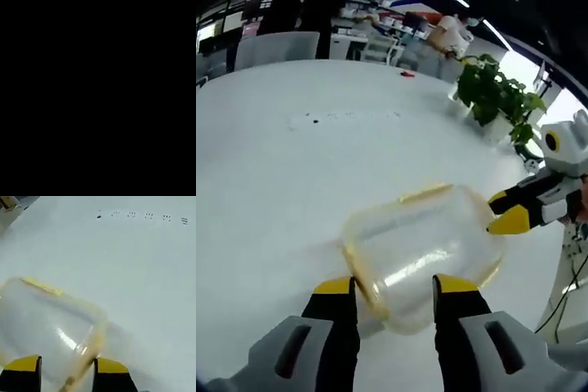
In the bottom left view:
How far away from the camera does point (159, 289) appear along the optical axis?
0.20 m

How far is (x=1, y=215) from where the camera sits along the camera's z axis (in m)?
3.22

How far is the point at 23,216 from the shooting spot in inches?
21.45

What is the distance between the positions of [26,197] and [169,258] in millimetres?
1234

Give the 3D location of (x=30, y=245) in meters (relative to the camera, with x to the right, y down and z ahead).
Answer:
(-0.188, -0.142, 0.369)

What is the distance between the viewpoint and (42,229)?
397 millimetres

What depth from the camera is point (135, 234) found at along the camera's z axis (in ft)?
0.88

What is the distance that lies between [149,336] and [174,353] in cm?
4.2

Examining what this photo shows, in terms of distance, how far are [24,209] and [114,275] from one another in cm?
120.6

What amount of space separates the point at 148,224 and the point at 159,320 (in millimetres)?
200

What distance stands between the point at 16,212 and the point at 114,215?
12.714 feet

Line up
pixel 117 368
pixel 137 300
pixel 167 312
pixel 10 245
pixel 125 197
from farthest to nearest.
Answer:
pixel 10 245 > pixel 125 197 > pixel 137 300 > pixel 167 312 > pixel 117 368

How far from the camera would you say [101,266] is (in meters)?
0.25

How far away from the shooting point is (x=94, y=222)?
0.33 metres

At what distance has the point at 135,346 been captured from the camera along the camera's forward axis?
174mm

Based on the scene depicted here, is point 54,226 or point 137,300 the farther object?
point 54,226

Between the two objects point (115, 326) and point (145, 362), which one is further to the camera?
point (115, 326)

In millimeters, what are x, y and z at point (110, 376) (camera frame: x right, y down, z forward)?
(10, 52, 83)

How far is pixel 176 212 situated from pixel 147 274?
19.8 centimetres

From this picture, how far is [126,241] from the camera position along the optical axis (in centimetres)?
26.5

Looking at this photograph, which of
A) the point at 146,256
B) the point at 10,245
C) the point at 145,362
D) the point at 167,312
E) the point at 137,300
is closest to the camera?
the point at 145,362

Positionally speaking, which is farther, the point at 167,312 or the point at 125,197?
the point at 125,197

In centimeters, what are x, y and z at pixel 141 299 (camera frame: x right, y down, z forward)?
(6.3, 0.8, 20.3)
